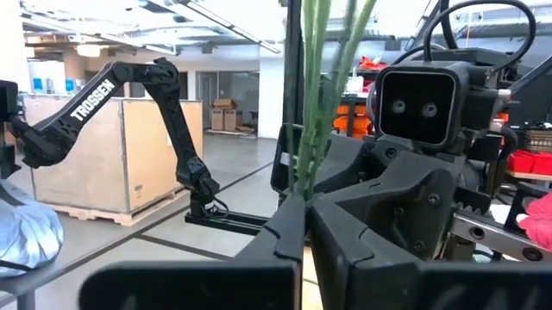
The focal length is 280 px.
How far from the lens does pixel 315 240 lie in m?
0.089

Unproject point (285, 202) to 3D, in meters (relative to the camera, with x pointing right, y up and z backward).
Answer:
(0.002, -0.016, -0.095)

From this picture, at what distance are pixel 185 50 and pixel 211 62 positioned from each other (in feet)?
1.859

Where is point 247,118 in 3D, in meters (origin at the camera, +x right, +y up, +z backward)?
(-0.592, 0.763, -5.593)

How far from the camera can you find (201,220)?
71.9 centimetres

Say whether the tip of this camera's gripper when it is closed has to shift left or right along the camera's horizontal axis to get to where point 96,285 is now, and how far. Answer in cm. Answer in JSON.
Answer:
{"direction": "left", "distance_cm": 3.4}

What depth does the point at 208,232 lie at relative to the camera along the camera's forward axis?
241.1 cm

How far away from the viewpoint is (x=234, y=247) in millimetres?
2193

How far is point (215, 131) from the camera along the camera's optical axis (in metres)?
5.738

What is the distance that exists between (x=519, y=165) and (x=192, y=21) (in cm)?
506.7

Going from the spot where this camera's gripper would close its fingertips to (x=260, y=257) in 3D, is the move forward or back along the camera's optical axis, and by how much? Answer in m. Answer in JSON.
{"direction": "back", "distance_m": 0.049}

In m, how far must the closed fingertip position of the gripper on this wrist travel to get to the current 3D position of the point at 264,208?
2.832

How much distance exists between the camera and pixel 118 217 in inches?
97.88

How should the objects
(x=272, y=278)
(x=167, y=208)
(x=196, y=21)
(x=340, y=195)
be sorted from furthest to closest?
(x=196, y=21), (x=167, y=208), (x=340, y=195), (x=272, y=278)

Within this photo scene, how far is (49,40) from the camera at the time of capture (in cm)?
496.7

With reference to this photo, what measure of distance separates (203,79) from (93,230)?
3.821 meters

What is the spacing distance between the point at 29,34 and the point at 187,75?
8.986 feet

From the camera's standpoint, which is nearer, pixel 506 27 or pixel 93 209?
pixel 93 209

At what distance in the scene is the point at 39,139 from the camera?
0.433 meters

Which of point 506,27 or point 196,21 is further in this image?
point 196,21

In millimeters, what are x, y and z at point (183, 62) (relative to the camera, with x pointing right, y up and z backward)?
(-1856, 1854, -5485)

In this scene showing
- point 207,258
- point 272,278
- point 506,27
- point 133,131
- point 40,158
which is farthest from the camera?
point 506,27

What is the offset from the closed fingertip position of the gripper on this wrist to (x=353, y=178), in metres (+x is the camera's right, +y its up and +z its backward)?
(0.034, 0.005, -0.057)

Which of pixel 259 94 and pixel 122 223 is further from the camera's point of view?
pixel 259 94

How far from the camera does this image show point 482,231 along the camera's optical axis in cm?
14.7

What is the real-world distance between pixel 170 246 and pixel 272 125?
3693 millimetres

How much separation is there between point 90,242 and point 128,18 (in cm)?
427.9
